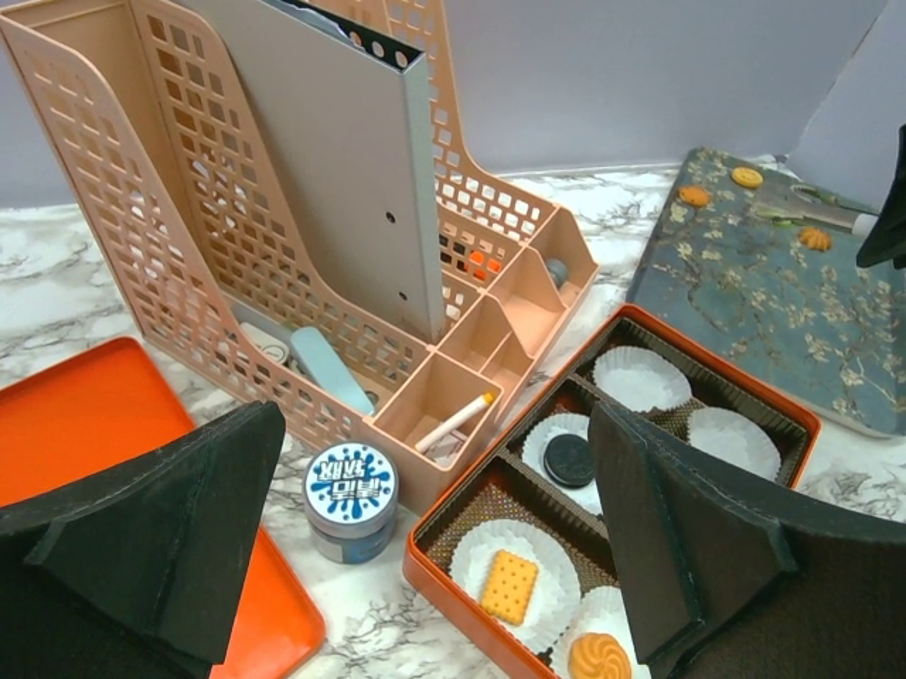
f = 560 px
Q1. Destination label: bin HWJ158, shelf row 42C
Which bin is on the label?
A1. The label gives bin HWJ158.

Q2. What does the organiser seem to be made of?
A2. It seems to be made of peach-coloured plastic.

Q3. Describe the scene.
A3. A peach-coloured desk organiser with a grey folder in it stands on a white marble-patterned surface. In front of it are a round jar with a blue and white lid, an orange tray and a divided box holding paper cups and cookies. A dark floral board with a few more small items lies at the back right, and dark gripper fingers reach in from the bottom.

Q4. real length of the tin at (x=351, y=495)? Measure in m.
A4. 0.086

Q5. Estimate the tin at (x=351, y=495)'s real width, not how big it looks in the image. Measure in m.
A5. 0.060

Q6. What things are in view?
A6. There is a desk organiser, a grey folder, a round jar, an orange tray, a divided box with paper cups and cookies, and a floral board.

